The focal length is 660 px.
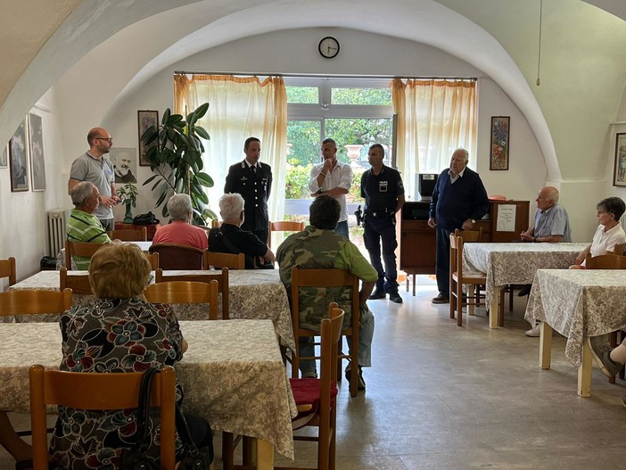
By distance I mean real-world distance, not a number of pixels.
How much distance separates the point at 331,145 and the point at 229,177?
3.69ft

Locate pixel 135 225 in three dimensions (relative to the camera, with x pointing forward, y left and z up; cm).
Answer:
(757, 203, 11)

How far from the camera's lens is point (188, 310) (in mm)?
3904

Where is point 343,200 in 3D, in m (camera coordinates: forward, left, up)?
(7.39, -0.34, 0.39)

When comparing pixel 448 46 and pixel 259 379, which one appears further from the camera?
pixel 448 46

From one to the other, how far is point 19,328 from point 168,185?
17.6 ft

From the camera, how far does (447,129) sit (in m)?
8.64

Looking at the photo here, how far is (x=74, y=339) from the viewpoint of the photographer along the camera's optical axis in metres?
2.06

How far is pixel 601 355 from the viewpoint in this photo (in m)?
4.20

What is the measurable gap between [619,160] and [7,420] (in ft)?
24.2

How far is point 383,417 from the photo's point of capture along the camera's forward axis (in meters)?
3.88

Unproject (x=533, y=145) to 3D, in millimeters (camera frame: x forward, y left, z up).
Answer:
(8742, -2904, 1173)

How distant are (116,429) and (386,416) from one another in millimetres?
2240

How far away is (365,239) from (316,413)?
15.8 ft

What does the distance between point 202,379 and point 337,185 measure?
5.05 meters

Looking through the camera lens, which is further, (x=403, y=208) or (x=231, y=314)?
(x=403, y=208)

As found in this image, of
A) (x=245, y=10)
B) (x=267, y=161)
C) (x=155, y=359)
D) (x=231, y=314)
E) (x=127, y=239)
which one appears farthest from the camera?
(x=267, y=161)

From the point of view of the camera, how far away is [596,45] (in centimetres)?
741

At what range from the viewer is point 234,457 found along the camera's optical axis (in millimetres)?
3338

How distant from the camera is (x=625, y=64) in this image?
7.67 m

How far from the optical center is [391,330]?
598 cm

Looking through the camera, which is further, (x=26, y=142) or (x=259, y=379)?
(x=26, y=142)

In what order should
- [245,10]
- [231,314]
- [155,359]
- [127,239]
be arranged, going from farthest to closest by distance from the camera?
[245,10] → [127,239] → [231,314] → [155,359]
